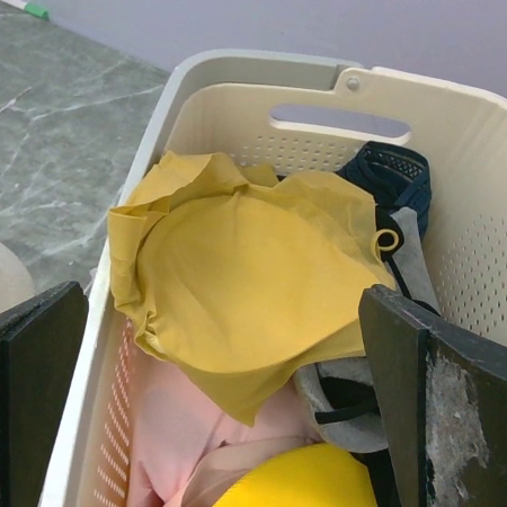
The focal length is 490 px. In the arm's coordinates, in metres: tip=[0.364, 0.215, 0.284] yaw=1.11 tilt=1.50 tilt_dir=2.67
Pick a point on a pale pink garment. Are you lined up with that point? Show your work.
Pale pink garment: at (184, 427)
Spot straight below the gripper: (202, 424)
Offset right in the image ≈ -0.010 m
Offset up in the image ≈ -0.002 m
Image right, in the arm's axes = (cos(yaw), sin(yaw)) = (cos(1.11), sin(1.11)) = (0.445, 0.896)
Image up, in the arm's axes = (-sin(yaw), cos(yaw)) = (-0.896, 0.445)
Move = offset right × image right + offset up × image up = -0.010 × (0.445, 0.896) + (-0.002) × (-0.896, 0.445) = (-0.003, -0.010) m
Goal = tip + move = (0.364, 0.215) + (-0.003, -0.010) = (0.361, 0.205) m
Length of the move = √((-0.003)² + (-0.010)²) = 0.010 m
Lined up (within 0.02 m)? 0.010 < 0.02, so yes
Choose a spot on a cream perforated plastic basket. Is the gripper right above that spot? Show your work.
Cream perforated plastic basket: at (476, 135)
Spot straight below the gripper: (202, 424)
Offset right in the image ≈ 0.198 m
Offset up in the image ≈ 0.208 m
Image right, in the arm's axes = (cos(yaw), sin(yaw)) = (cos(1.11), sin(1.11)) = (0.445, 0.896)
Image up, in the arm's axes = (-sin(yaw), cos(yaw)) = (-0.896, 0.445)
Move = offset right × image right + offset up × image up = 0.198 × (0.445, 0.896) + 0.208 × (-0.896, 0.445) = (-0.098, 0.270) m
Goal = tip + move = (0.364, 0.215) + (-0.098, 0.270) = (0.266, 0.485) m
Length of the move = √((-0.098)² + 0.270²) = 0.287 m
Lined up (within 0.02 m)? 0.287 ≥ 0.02, so no
